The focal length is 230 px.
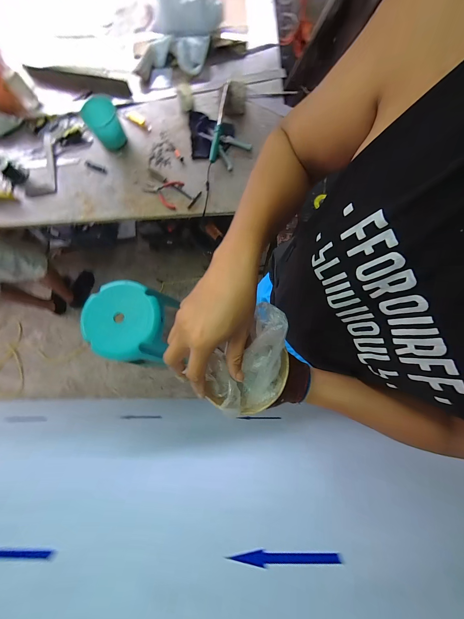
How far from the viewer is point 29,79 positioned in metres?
0.965

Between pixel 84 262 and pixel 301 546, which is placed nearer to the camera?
pixel 301 546

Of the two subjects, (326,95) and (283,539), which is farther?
(283,539)

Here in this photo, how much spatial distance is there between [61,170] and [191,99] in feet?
1.858

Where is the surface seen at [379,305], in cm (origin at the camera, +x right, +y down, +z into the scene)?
(15.4, -0.4, 24.3)

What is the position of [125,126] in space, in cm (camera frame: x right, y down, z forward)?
(-41.4, -71.5, 90.9)

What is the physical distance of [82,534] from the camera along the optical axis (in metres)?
0.530

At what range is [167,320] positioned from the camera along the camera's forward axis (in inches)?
50.34

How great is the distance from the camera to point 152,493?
2.067 ft

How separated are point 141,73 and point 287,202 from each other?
109.6cm

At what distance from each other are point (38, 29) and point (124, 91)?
2.053 feet

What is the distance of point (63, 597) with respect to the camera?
41.3 centimetres

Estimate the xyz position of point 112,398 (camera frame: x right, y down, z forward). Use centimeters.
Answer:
(-73.0, 54.5, 142.6)

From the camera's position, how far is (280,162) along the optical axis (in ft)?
0.985

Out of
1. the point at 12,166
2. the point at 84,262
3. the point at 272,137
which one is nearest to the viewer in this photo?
the point at 272,137

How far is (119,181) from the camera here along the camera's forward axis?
34.20 inches

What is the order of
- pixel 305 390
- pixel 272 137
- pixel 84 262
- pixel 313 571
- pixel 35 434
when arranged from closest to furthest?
pixel 272 137 < pixel 305 390 < pixel 313 571 < pixel 35 434 < pixel 84 262

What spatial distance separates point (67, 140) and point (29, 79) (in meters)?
0.374

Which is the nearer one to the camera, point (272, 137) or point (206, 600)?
point (272, 137)

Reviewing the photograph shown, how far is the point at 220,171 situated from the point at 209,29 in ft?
2.209

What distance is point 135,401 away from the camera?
136.7 centimetres

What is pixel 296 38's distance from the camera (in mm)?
1523

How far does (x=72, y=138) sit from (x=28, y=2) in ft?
2.411
